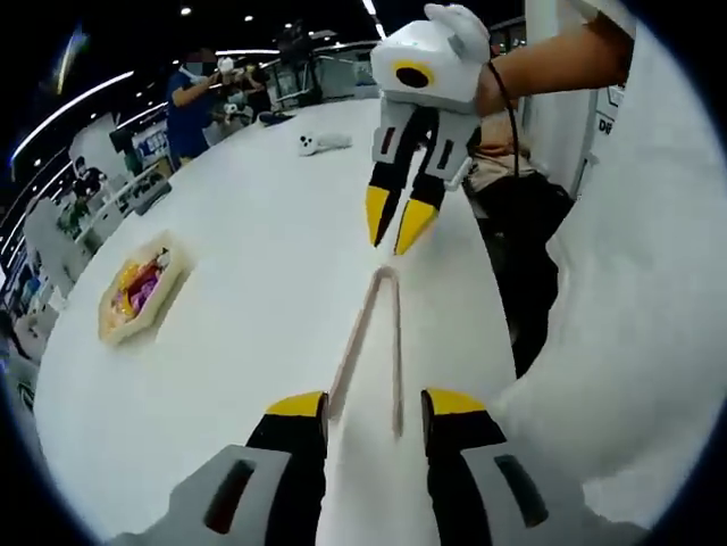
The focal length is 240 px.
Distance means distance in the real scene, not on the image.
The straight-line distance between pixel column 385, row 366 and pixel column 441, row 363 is 42 millimeters.
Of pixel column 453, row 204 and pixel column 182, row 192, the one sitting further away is pixel column 182, row 192.
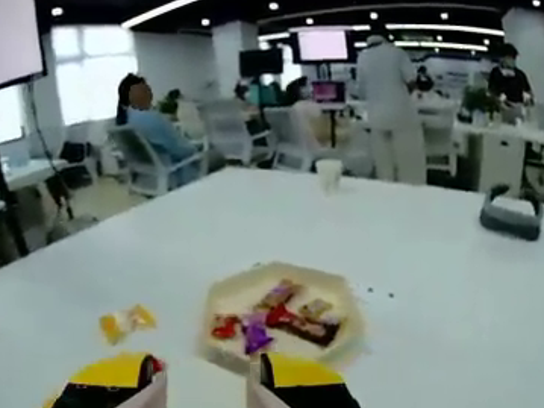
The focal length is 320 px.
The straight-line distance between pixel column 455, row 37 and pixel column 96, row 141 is 6863 millimeters.
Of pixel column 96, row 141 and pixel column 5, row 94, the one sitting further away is pixel column 96, row 141.
